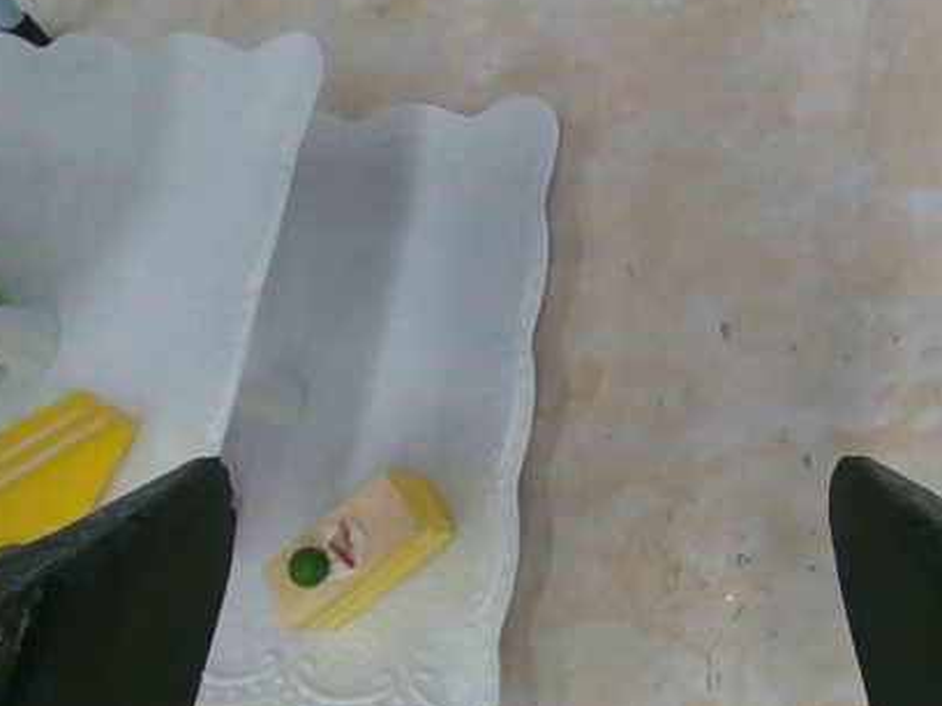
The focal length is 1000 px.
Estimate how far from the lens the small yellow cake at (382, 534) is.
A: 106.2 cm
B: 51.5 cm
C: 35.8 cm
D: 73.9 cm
C
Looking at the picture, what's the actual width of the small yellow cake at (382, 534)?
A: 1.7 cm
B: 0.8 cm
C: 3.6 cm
C
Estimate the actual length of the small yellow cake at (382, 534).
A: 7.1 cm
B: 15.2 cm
A
